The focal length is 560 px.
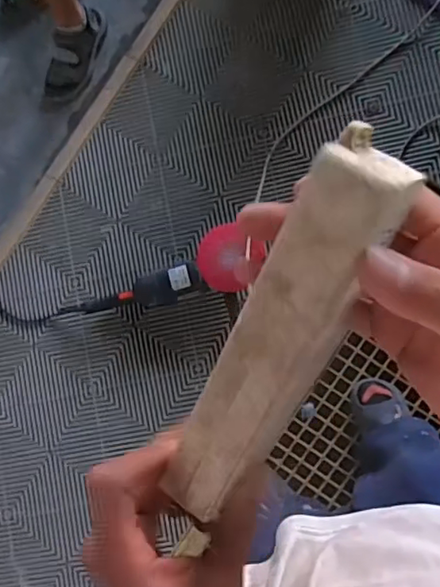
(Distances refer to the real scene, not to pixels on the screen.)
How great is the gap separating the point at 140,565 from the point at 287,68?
138.6 centimetres

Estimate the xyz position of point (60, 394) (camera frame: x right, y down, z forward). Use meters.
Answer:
(-0.406, 0.257, 1.413)

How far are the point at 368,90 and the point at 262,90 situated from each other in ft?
0.85

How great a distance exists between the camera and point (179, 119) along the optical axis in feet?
4.78

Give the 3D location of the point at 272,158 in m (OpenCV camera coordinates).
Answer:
(0.131, -0.340, 1.437)

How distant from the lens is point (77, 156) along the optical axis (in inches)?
57.22

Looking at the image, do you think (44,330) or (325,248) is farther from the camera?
(44,330)

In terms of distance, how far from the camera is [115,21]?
1474 mm

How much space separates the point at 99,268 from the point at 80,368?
0.26m

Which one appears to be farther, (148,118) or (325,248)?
(148,118)

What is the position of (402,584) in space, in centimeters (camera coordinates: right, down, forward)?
(12.9, 20.6, 39.2)

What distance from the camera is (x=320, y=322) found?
8.54 inches

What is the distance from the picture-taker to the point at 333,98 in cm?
140.8

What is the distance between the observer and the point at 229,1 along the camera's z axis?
1.46 metres

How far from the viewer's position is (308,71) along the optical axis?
143.0 centimetres

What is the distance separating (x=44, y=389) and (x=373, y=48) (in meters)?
1.18

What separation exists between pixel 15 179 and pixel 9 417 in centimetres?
61.9

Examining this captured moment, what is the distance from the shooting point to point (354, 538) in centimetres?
46.7

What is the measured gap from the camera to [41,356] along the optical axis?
1.42 meters

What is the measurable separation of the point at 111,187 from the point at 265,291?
1.30 metres
